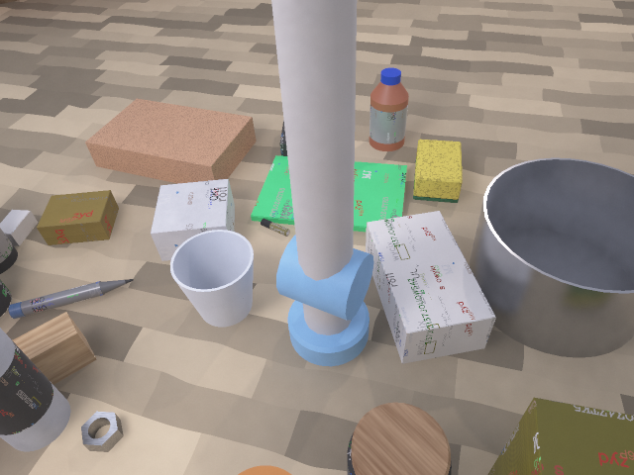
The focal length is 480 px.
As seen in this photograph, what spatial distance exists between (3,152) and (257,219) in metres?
0.499

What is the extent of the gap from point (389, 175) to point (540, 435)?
0.490 meters

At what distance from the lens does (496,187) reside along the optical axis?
553mm

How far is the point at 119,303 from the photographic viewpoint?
0.588 metres

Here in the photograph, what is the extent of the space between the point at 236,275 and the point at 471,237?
31.2cm

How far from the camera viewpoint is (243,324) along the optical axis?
55.8 cm

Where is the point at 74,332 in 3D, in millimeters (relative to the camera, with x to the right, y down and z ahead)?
(-251, 99, 497)

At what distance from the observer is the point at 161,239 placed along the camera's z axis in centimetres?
60.6

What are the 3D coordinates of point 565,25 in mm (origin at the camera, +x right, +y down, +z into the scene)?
(561, -481, 1082)

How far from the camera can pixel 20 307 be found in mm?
570

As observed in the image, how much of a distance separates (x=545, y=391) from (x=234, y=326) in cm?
33.9

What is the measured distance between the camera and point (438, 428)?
354mm

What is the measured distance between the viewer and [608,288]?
56.2 centimetres

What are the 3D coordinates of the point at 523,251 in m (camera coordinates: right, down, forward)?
(0.263, 0.018, 0.608)

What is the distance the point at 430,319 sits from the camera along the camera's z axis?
479mm

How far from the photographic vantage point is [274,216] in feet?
2.198
